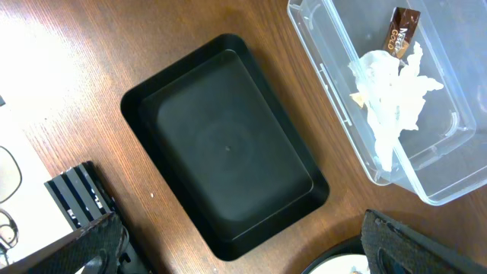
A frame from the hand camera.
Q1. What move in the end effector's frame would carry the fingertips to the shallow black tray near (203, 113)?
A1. left: 0.059 metres, down: 0.055 metres and forward: 0.270 metres

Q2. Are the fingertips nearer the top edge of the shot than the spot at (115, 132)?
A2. no

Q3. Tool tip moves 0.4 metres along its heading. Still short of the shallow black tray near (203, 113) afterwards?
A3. no

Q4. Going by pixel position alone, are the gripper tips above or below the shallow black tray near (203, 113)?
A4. below

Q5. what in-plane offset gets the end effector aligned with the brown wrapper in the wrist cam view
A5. right: 0.233 metres and up: 0.070 metres

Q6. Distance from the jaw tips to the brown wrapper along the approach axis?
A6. ~0.324 metres

